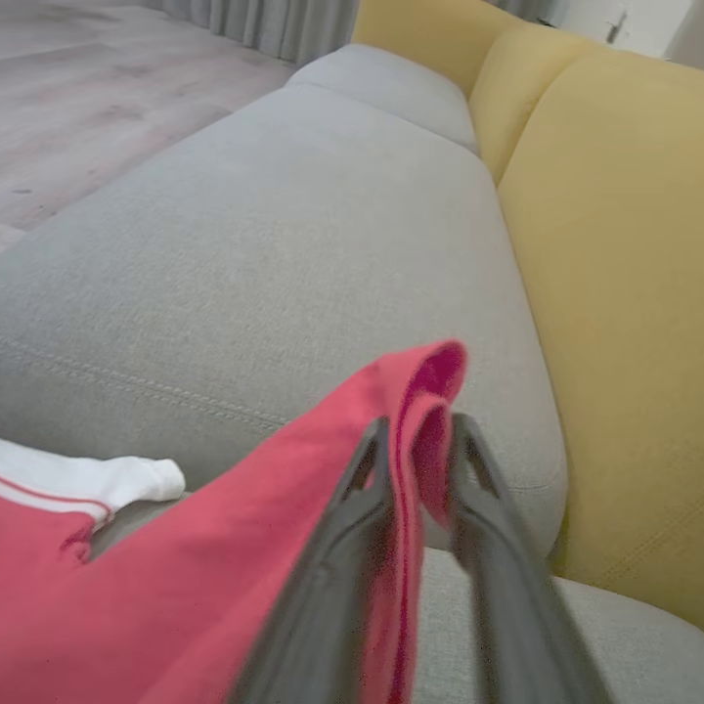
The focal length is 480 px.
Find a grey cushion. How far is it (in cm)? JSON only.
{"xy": [293, 250], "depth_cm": 49.6}
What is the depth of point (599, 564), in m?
0.450
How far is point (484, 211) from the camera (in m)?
0.868
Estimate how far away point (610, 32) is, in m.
1.651
